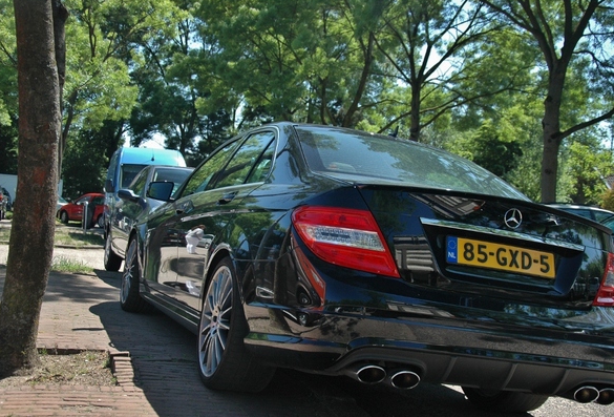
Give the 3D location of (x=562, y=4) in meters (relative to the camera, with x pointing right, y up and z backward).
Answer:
(7.11, 5.68, -21.19)

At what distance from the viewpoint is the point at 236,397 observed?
4097mm

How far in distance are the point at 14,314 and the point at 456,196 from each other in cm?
248

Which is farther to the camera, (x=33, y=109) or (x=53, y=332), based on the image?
(x=53, y=332)

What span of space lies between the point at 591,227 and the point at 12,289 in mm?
3125

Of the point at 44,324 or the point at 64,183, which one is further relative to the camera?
the point at 64,183

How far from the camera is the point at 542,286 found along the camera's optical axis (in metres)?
3.63

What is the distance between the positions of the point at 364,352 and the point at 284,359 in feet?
1.41

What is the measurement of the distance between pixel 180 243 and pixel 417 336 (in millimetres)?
2499

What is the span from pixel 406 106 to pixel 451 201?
2744 centimetres

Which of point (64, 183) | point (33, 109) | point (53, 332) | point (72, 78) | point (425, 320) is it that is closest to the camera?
point (425, 320)

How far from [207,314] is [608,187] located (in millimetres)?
61930

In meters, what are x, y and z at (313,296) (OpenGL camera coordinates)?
(0.03, -0.39, -3.38)

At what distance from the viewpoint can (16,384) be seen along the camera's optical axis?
4.01m

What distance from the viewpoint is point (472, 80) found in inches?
1049

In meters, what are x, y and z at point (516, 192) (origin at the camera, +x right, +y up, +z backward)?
(1.32, 0.10, -4.79)

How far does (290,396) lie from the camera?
4.29m

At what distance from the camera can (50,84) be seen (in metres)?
4.19

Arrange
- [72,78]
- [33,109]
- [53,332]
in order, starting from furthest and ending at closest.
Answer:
[72,78] → [53,332] → [33,109]

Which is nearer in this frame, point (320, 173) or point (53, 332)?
point (320, 173)

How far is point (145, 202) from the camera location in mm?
10238

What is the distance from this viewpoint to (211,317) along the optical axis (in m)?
4.41

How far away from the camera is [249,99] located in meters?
28.0
